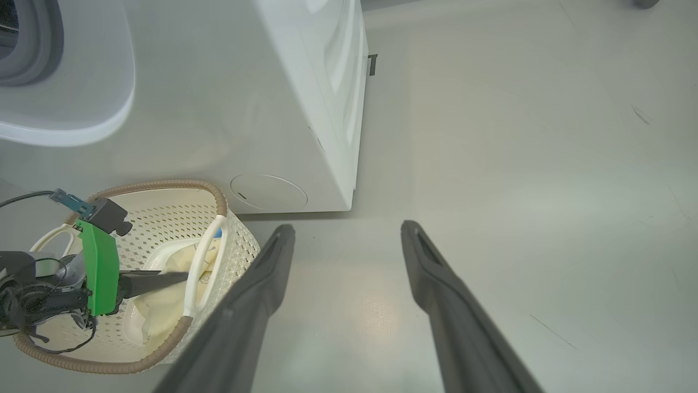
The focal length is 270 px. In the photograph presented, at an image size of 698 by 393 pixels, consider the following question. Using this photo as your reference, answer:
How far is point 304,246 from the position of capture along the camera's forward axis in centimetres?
42.2

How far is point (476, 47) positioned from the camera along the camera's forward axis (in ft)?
1.802

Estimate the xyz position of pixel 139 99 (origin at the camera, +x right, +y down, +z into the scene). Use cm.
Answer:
(-19.1, -8.8, 24.3)

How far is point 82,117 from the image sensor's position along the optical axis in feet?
0.988

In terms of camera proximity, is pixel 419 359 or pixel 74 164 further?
pixel 74 164

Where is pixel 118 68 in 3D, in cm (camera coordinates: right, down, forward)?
(-20.9, -11.5, 23.8)

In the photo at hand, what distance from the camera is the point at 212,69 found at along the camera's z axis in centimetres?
21.0

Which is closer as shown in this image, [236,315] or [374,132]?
[236,315]

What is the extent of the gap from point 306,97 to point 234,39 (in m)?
0.073

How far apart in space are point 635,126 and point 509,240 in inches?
10.97

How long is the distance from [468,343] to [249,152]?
0.933ft

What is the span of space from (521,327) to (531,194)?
181 millimetres

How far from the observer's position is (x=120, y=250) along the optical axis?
0.442m

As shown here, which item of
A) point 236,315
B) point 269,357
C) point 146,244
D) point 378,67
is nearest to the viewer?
point 236,315

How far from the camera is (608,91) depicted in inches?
16.78

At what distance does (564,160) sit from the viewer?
0.387 metres

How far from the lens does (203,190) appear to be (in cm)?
35.3

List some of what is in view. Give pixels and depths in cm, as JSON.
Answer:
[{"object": "white washing machine", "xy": [245, 108], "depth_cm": 24.2}]
